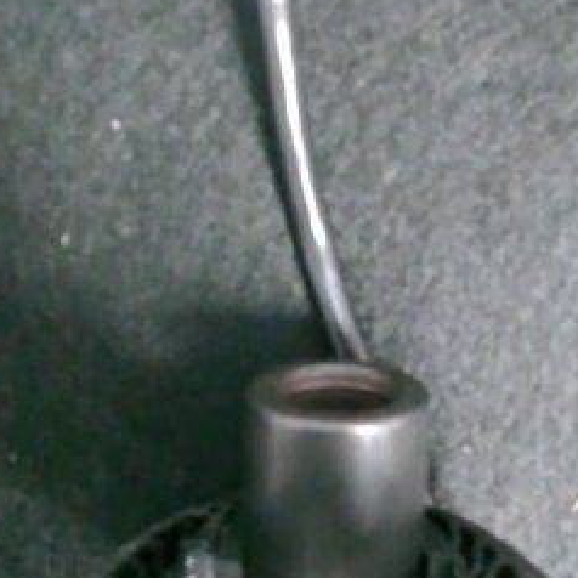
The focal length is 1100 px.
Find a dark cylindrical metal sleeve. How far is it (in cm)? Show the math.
Pixel: (336, 428)
Edges: (246, 548), (419, 555)
Size in the image = √((419 - 246)² + (555 - 548)²) = 173 px
True size ≈ 1.7 cm
Distance = focal length × true size / size in the image = 1100 × 1.7 / 173 = 10.8 cm
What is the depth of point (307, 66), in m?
0.122
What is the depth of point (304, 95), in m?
0.122
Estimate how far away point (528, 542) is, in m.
0.131
